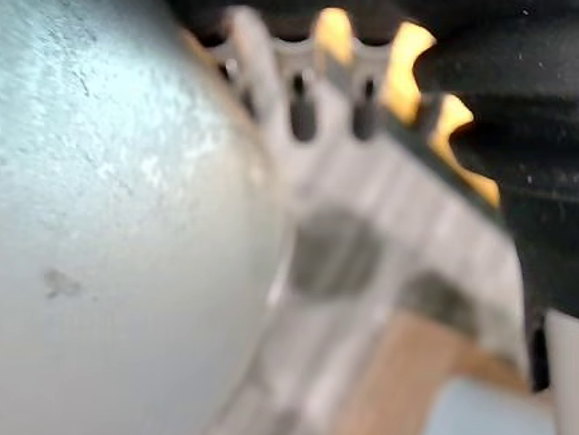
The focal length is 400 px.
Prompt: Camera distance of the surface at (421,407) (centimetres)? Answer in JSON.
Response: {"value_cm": 54.2}

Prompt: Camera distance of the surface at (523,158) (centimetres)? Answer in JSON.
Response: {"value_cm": 6.1}

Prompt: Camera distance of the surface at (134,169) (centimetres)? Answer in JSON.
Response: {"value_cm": 8.8}

